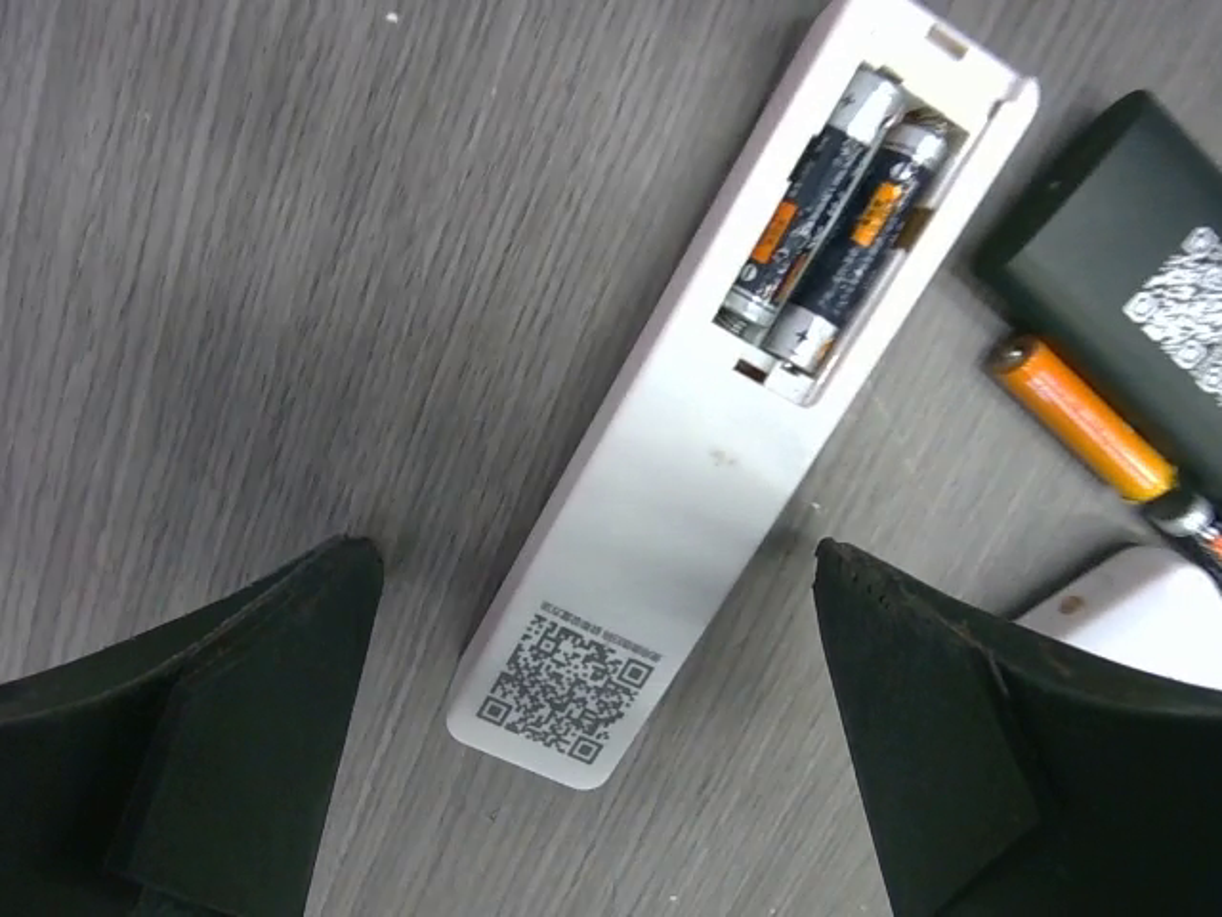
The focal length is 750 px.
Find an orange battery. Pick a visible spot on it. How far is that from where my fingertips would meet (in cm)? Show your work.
Where the fingertips would meet: pixel (595, 554), depth ≈ 14.9 cm
Orange battery: pixel (1028, 371), depth ≈ 14.0 cm
Ahead = object depth − fingertip depth = 14.0 − 14.9 = -0.9 cm
Right of the fingertips ≈ 8.1 cm
Down from the fingertips ≈ -3.5 cm
Total distance = √(ahead² + right² + down²) = √((-0.9)² + 8.1² + (-3.5)²) = 8.9 cm
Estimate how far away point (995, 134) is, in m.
0.117
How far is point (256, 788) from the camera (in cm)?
9.7
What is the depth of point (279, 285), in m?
0.136
